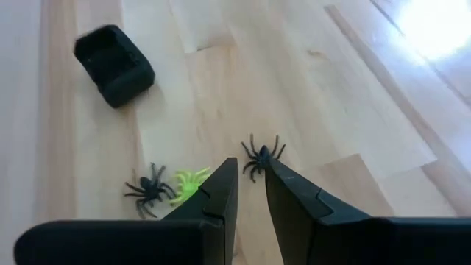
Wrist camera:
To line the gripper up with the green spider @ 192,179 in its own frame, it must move 2.4 cm down.
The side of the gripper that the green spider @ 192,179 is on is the left.
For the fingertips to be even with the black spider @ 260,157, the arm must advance 4.2 cm.
